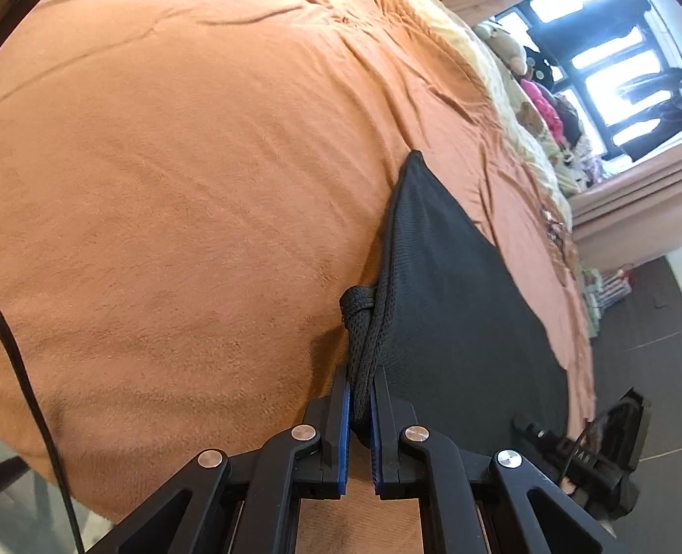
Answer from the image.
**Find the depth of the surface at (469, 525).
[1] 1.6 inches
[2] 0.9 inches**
1

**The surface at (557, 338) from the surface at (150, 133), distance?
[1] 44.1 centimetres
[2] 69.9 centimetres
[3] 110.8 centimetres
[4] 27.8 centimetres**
2

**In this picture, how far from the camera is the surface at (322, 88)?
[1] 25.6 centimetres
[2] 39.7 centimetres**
1

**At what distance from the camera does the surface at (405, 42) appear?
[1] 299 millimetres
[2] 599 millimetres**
2

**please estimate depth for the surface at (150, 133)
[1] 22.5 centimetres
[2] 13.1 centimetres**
2

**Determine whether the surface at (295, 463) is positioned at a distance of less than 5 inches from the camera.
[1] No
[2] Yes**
2

